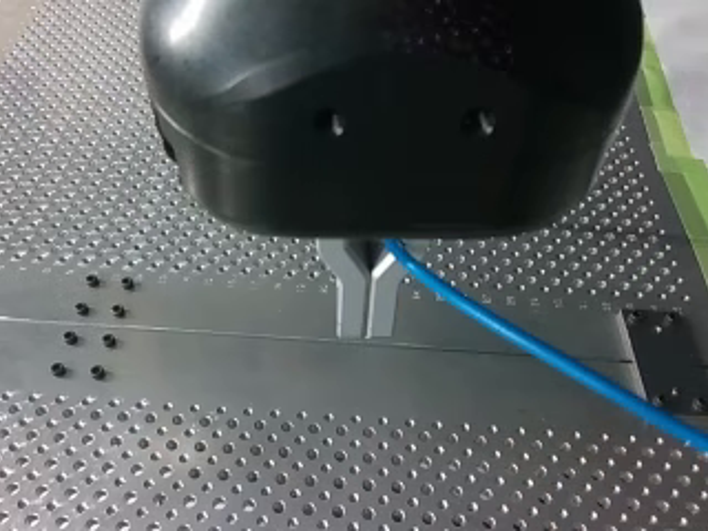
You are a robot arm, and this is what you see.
From the viewpoint of this photo, the point at (700, 226) is 0.657 metres away.
The photo places the point at (627, 441) at a depth of 0.499 metres.
As far as I can tell, the point at (32, 244) is 0.589 metres from the camera.
From the lens, the point at (332, 408) is about 0.498 metres away.
The camera is separated from the point at (58, 202) by 0.628 metres.
As the crow flies, the point at (32, 244) to the point at (332, 408) is 0.313 metres.
